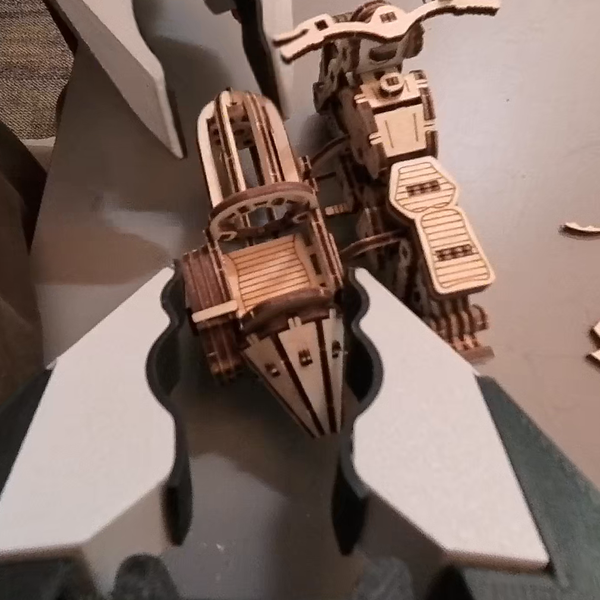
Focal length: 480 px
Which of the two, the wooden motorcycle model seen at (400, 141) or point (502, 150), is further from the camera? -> Point (502, 150).
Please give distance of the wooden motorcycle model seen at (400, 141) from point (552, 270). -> Approximately 79 millimetres.
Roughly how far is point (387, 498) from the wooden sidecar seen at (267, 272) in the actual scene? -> Approximately 84 millimetres.
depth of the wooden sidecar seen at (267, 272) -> Approximately 141 millimetres.
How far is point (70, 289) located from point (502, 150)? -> Approximately 175 millimetres.
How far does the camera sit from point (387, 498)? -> Approximately 69 millimetres.
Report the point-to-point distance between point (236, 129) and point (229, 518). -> Approximately 124 millimetres.
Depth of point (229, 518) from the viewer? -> Approximately 147 millimetres.
